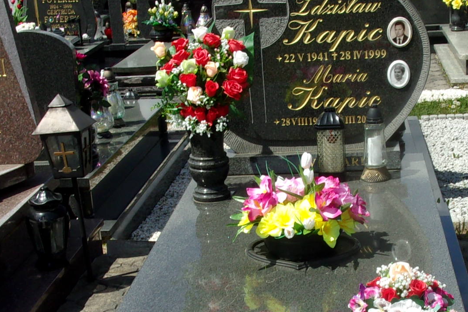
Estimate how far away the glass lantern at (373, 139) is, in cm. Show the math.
Endpoints: (375, 106), (375, 181)
Real size ≈ 30.4 cm
Size in the image = 181 − 106 = 75 px
Focal length ≈ 920 px
Distance = focal length × real size / size in the image = 920 × 30.4 / 75 = 372.9 cm
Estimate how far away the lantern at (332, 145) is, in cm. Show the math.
Endpoints: (329, 107), (330, 174)
Real size ≈ 24.9 cm
Size in the image = √((330 − 329)² + (174 − 107)²) = 67 px
Distance = focal length × real size / size in the image = 920 × 24.9 / 67 = 341.9 cm
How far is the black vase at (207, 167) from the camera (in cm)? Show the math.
Endpoints: (205, 134), (211, 202)
Real size ≈ 24.1 cm
Size in the image = √((211 − 205)² + (202 − 134)²) = 68 px
Distance = focal length × real size / size in the image = 920 × 24.1 / 68 = 326.1 cm
